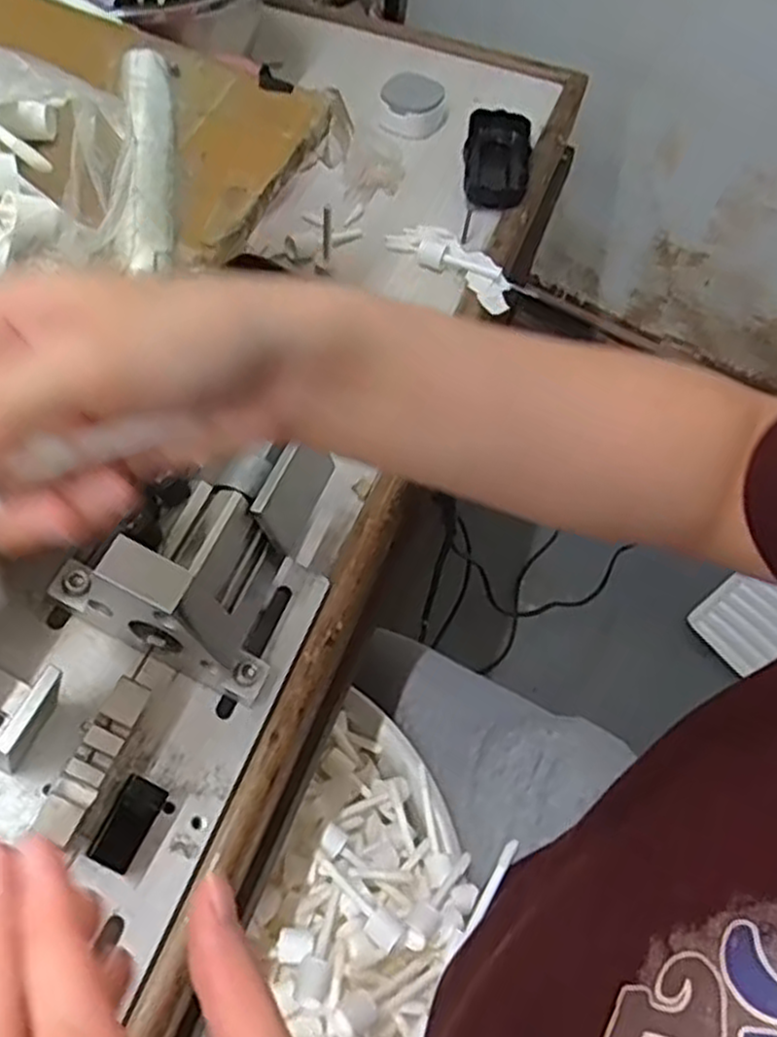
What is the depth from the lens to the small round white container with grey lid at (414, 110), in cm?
70.1
